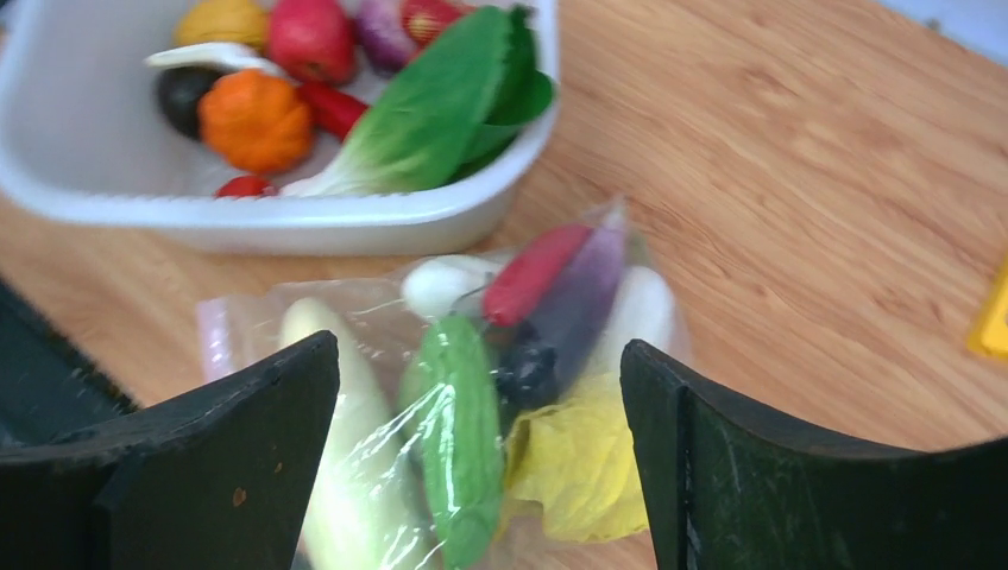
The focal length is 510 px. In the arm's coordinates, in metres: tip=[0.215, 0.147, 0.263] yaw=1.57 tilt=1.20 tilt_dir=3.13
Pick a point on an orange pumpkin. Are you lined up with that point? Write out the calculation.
Orange pumpkin: pixel (257, 127)
Going straight down, the gripper lands at: (486, 390)
Gap right in the image ≈ -0.177 m
Gap up in the image ≈ 0.206 m
Image right, in the arm's axes = (cos(yaw), sin(yaw)) = (cos(1.57), sin(1.57)) = (0.001, 1.000)
Image up, in the arm's axes = (-sin(yaw), cos(yaw)) = (-1.000, 0.001)
Move = gap right * image right + gap up * image up = -0.177 * (0.001, 1.000) + 0.206 * (-1.000, 0.001) = (-0.206, -0.177) m
Goal = tip + move = (0.215, 0.147) + (-0.206, -0.177) = (0.009, -0.030) m
Length of the move = sqrt((-0.206)^2 + (-0.177)^2) = 0.272 m
Lined up (within 0.02 m)? 0.272 >= 0.02, so no
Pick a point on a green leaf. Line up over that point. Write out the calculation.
Green leaf: pixel (401, 154)
Going straight down, the gripper lands at: (486, 390)
Gap right in the image ≈ -0.053 m
Gap up in the image ≈ 0.144 m
Image right, in the arm's axes = (cos(yaw), sin(yaw)) = (cos(1.57), sin(1.57)) = (0.001, 1.000)
Image up, in the arm's axes = (-sin(yaw), cos(yaw)) = (-1.000, 0.001)
Move = gap right * image right + gap up * image up = -0.053 * (0.001, 1.000) + 0.144 * (-1.000, 0.001) = (-0.144, -0.053) m
Goal = tip + move = (0.215, 0.147) + (-0.144, -0.053) = (0.071, 0.094) m
Length of the move = sqrt((-0.144)^2 + (-0.053)^2) = 0.153 m
Lined up before the move (within 0.02 m)? 0.153 >= 0.02, so no
